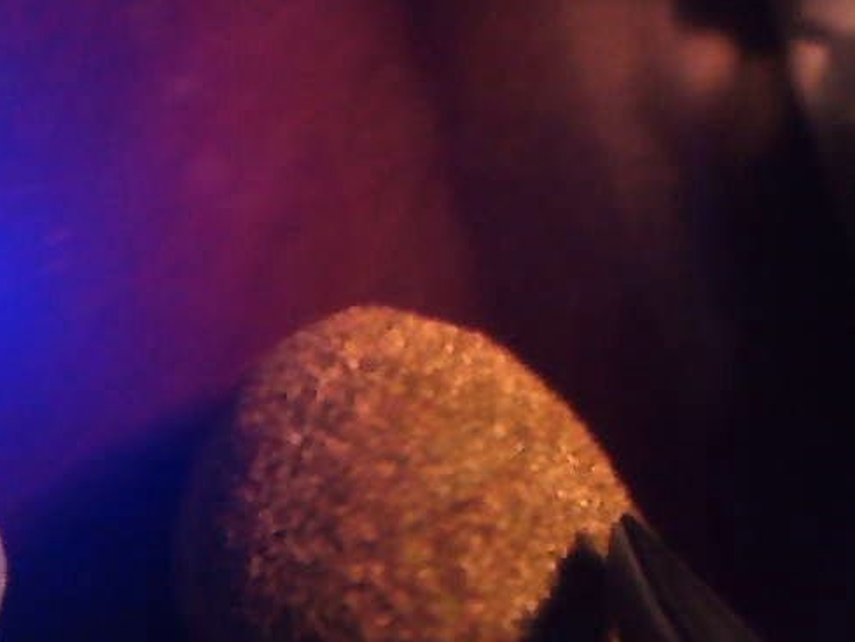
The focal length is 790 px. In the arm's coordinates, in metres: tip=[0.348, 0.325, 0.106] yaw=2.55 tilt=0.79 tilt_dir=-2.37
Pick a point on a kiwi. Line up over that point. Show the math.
Kiwi: pixel (406, 485)
Spot straight below the gripper: (302, 523)
Error right in the image ~ 0.012 m
Error up in the image ~ 0.005 m
Image right, in the arm's axes = (cos(yaw), sin(yaw)) = (cos(2.55), sin(2.55)) = (-0.830, 0.558)
Image up, in the arm's axes = (-sin(yaw), cos(yaw)) = (-0.558, -0.830)
Move = error right * image right + error up * image up = 0.012 * (-0.830, 0.558) + 0.005 * (-0.558, -0.830) = (-0.013, 0.003) m
Target = tip + move = (0.348, 0.325) + (-0.013, 0.003) = (0.335, 0.328) m
Distance to move = sqrt((-0.013)**2 + 0.003**2) = 0.013 m
Already lined up (within 0.02 m)? 0.013 < 0.02, so yes
